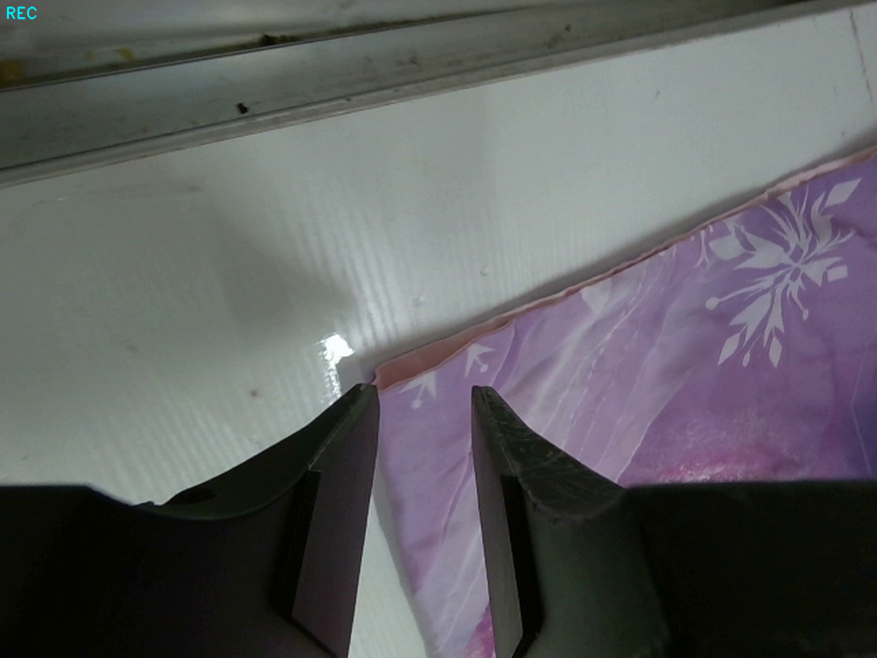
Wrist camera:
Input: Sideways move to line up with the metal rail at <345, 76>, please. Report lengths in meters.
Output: The side-to-side move that centers the gripper on the metal rail at <345, 76> is 0.022 metres left.
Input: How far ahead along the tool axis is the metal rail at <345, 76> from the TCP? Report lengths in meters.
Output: Ignoring sideways offset, the metal rail at <345, 76> is ahead of the fingertips along the gripper's pointing direction by 0.072 metres.
